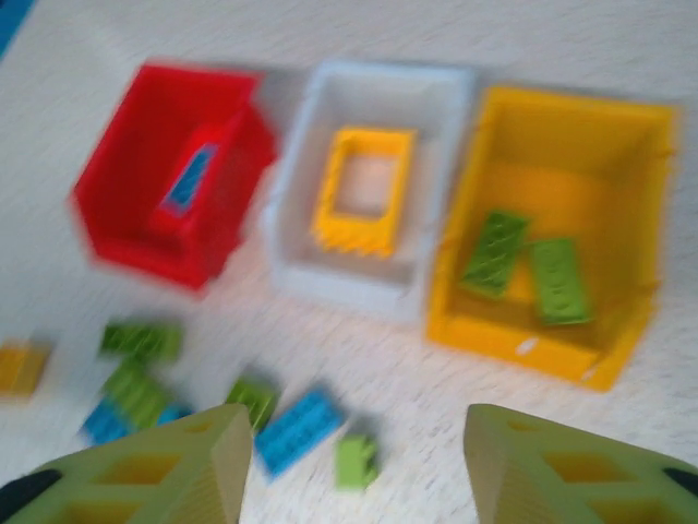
Q1. If the image is turned a quarter turn clockwise, does the orange brick at (365, 191) end up lower or higher than the blue brick at (188, 180)?
A1. Lower

Q2. Which side of the blue brick at (188, 180), right or left from the camera's view, can a gripper come in from sideways with no risk of bumping the orange brick at (365, 191)?
A2. Left

Q3. Relative to the red bin at (120, 186), is steering to the left a move away from or toward it?
A3. Toward

